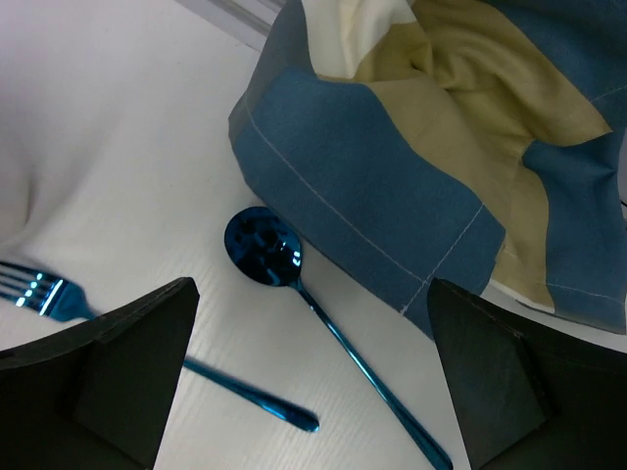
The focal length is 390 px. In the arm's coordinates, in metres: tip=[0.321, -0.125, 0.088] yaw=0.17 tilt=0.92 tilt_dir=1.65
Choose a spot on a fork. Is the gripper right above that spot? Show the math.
Fork: at (39, 295)
Where the gripper would land: (296, 275)
Error right in the image ~ -0.149 m
Error up in the image ~ -0.009 m
Image right, in the arm's axes = (cos(yaw), sin(yaw)) = (cos(0.17), sin(0.17)) = (0.986, 0.169)
Image up, in the arm's axes = (-sin(yaw), cos(yaw)) = (-0.169, 0.986)
Move = error right * image right + error up * image up = -0.149 * (0.986, 0.169) + (-0.009) * (-0.169, 0.986) = (-0.145, -0.034) m
Goal = tip + move = (0.321, -0.125) + (-0.145, -0.034) = (0.176, -0.159) m
Distance to move = sqrt((-0.145)**2 + (-0.034)**2) = 0.149 m
Lined up (within 0.02 m)? 0.149 >= 0.02, so no
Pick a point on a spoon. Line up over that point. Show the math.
Spoon: at (263, 248)
Where the gripper would land: (296, 275)
Error right in the image ~ -0.020 m
Error up in the image ~ 0.018 m
Image right, in the arm's axes = (cos(yaw), sin(yaw)) = (cos(0.17), sin(0.17)) = (0.986, 0.169)
Image up, in the arm's axes = (-sin(yaw), cos(yaw)) = (-0.169, 0.986)
Move = error right * image right + error up * image up = -0.020 * (0.986, 0.169) + 0.018 * (-0.169, 0.986) = (-0.023, 0.014) m
Goal = tip + move = (0.321, -0.125) + (-0.023, 0.014) = (0.298, -0.111) m
Distance to move = sqrt((-0.023)**2 + 0.014**2) = 0.027 m
Lined up before the move (within 0.02 m)? 0.027 >= 0.02, so no
